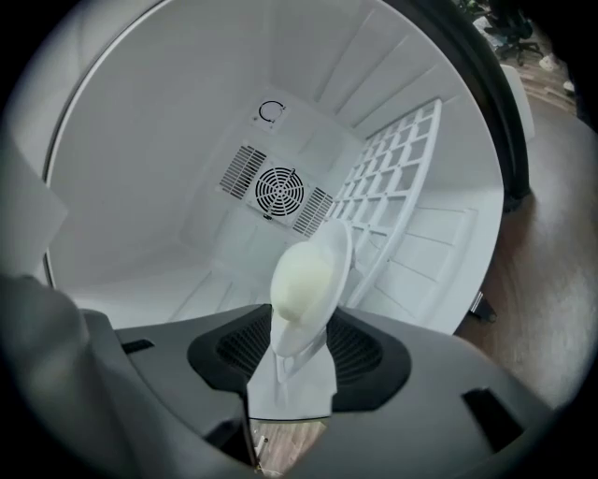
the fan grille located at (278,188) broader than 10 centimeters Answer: no
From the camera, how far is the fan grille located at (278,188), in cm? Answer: 22.9 centimeters
